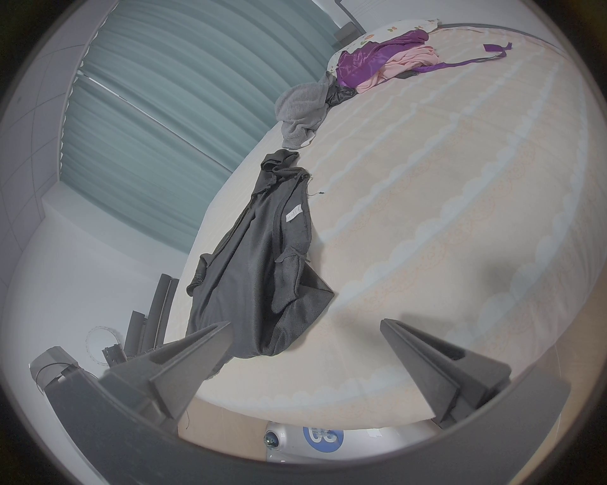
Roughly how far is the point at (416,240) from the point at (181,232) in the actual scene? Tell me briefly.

Close to 259.4 cm.

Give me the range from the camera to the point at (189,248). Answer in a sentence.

That's 222.9 cm.

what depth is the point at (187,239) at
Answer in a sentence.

It's about 209.6 cm away.

